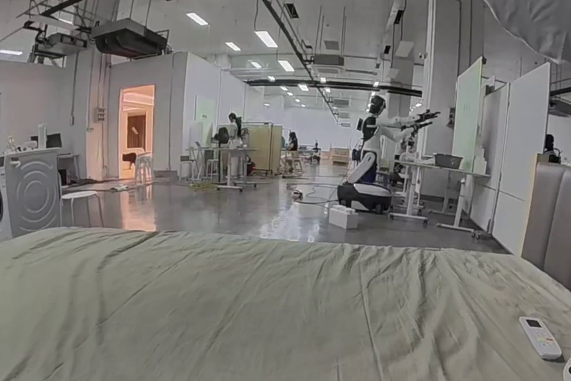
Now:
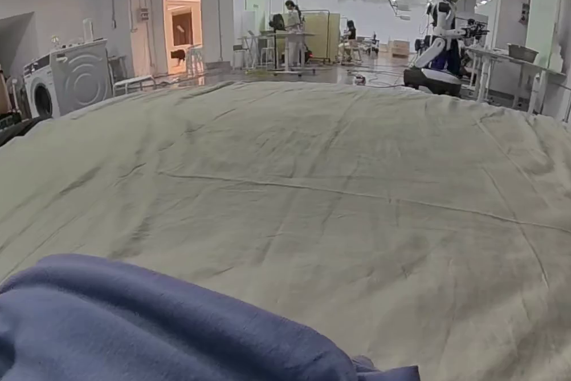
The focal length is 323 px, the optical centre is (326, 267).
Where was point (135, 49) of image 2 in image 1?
[90, 149]
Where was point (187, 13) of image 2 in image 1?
[142, 116]
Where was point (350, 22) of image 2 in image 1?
[292, 134]
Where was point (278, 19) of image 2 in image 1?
[223, 132]
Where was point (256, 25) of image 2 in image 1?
[203, 136]
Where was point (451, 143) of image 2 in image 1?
[320, 333]
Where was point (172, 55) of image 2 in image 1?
[124, 157]
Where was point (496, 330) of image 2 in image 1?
out of view
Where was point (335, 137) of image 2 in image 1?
[215, 340]
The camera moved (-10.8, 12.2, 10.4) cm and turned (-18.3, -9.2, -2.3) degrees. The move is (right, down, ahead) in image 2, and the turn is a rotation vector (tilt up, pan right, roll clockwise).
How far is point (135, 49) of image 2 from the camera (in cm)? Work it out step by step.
Same point in image 1: (90, 149)
Lens distortion: too large to triangulate
Depth ≈ 519.0 cm
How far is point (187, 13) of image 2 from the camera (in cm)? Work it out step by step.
Same point in image 1: (142, 116)
Lens distortion: too large to triangulate
Depth ≈ 521.3 cm
